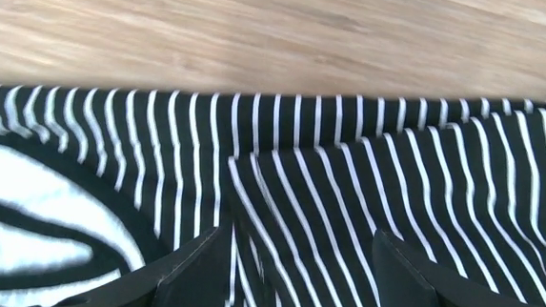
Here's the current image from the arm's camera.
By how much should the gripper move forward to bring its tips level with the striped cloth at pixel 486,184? 35 millimeters or so.
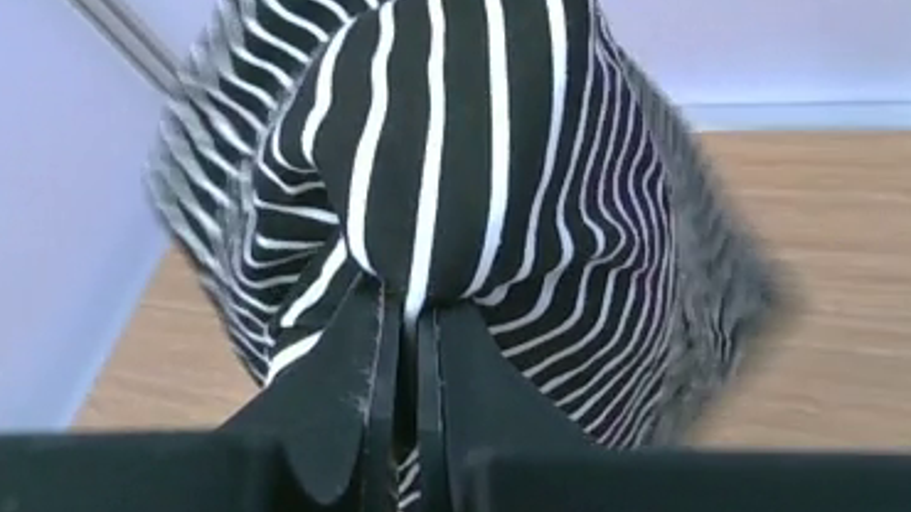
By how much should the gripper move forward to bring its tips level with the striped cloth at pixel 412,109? 21 millimeters or so.
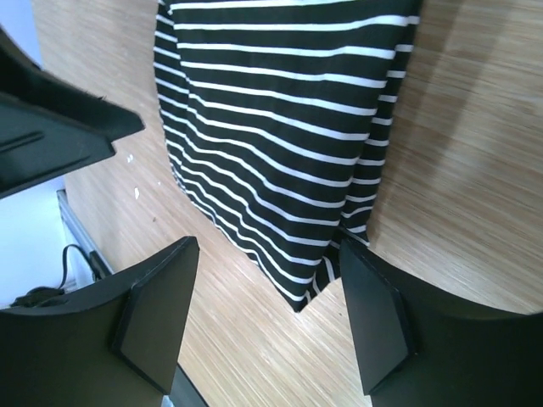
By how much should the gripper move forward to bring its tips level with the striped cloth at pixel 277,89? 52 millimeters or so.
